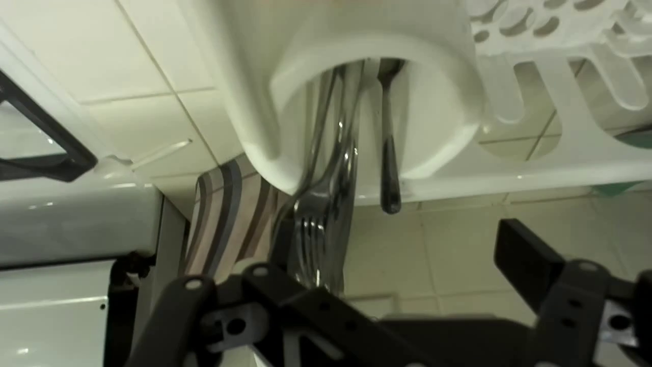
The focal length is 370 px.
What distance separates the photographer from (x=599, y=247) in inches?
18.45

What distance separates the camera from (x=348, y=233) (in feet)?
0.807

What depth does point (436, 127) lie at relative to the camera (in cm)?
21.0

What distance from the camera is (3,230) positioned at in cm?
50.1

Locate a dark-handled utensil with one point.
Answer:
(389, 179)

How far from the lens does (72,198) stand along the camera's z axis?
44.8 cm

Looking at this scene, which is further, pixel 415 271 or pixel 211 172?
pixel 415 271

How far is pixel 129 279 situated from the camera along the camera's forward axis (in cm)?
37.9

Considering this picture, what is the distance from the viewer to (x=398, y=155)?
240mm

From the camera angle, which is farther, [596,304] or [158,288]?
[158,288]

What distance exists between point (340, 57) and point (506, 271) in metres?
0.113

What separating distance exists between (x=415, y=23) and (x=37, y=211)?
1.704 feet

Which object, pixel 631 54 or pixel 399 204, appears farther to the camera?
pixel 631 54

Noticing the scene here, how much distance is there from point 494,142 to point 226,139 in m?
0.277

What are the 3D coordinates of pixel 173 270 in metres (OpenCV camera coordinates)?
(-0.189, 0.104, 0.456)

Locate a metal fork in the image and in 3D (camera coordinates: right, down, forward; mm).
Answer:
[310, 239], at (-11, 33, 229)

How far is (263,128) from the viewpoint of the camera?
0.599 feet

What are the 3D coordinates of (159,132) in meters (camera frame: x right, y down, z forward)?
(-0.161, -0.051, 0.356)

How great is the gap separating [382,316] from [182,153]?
11.36 inches
